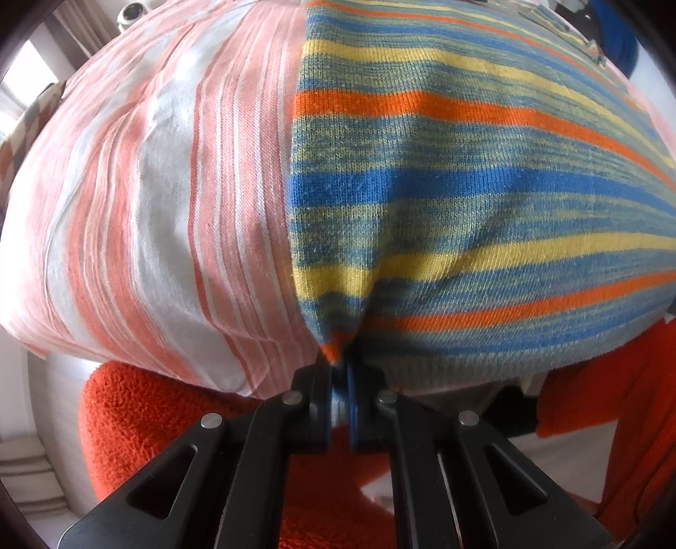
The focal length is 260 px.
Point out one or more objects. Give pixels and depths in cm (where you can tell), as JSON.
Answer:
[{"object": "orange fleecy cloth", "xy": [140, 414]}, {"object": "striped garment", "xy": [465, 190], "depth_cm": 6.8}, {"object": "pink-and-white striped sheet", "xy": [148, 190]}]

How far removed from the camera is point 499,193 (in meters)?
0.065

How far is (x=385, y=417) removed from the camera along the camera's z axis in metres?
0.067

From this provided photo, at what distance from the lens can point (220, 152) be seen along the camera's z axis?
0.249 ft

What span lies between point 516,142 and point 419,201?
4.2 centimetres

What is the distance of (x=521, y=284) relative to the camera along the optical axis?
7.0 centimetres

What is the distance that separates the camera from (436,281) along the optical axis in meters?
0.075

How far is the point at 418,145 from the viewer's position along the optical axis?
2.62 inches

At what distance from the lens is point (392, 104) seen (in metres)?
0.066

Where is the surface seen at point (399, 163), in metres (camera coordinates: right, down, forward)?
(0.018, -0.033, 0.067)

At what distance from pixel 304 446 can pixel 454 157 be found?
0.309ft

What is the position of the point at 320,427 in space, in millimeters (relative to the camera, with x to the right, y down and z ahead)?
(-4, 41, 64)

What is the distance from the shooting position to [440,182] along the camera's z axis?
0.227ft

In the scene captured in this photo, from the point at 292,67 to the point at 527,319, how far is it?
0.122 m

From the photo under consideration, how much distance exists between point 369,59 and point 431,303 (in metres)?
0.086
